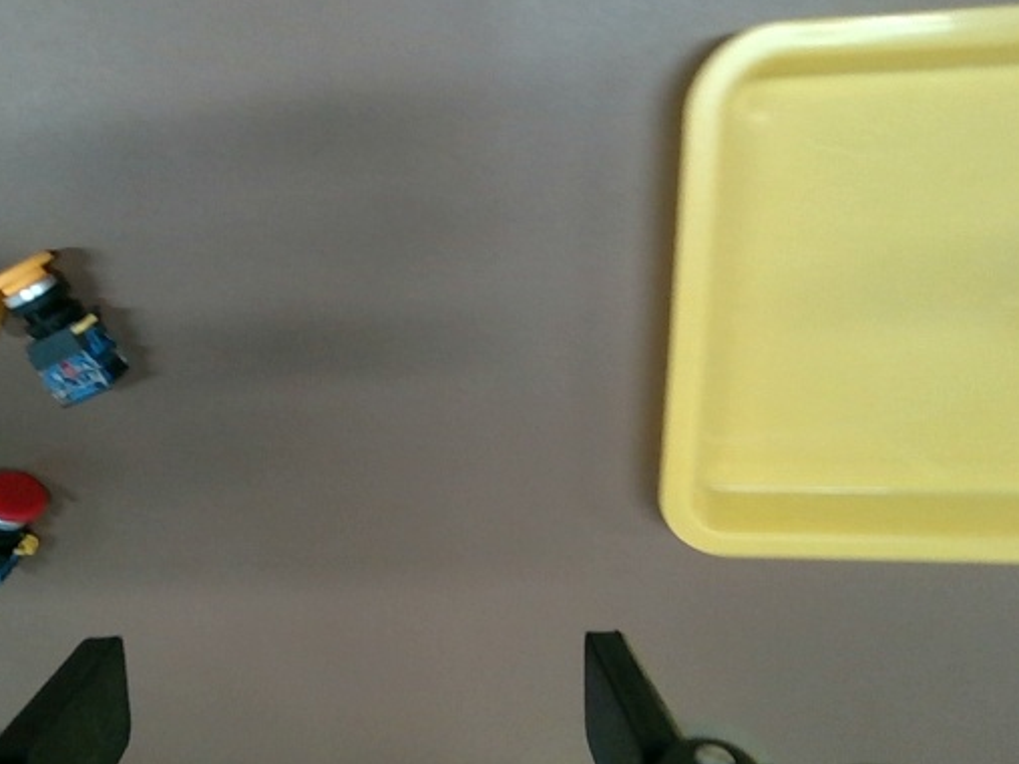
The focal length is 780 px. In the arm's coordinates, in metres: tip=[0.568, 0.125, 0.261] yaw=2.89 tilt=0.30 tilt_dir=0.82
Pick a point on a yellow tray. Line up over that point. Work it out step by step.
Yellow tray: pixel (857, 370)
Spot straight below the gripper: (457, 293)
Error right in the picture ≈ 0.205 m
Error up in the picture ≈ -0.035 m
Picture right, in the arm's axes = (cos(yaw), sin(yaw)) = (cos(2.89), sin(2.89)) = (-0.969, 0.249)
Picture up, in the arm's axes = (-sin(yaw), cos(yaw)) = (-0.249, -0.969)
Move = error right × picture right + error up × picture up = 0.205 × (-0.969, 0.249) + (-0.035) × (-0.249, -0.969) = (-0.190, 0.085) m
New position = tip + move = (0.568, 0.125) + (-0.190, 0.085) = (0.378, 0.210) m
Length of the move = √((-0.190)² + 0.085²) = 0.208 m
Lined up before moving (within 0.02 m)? 0.208 ≥ 0.02, so no
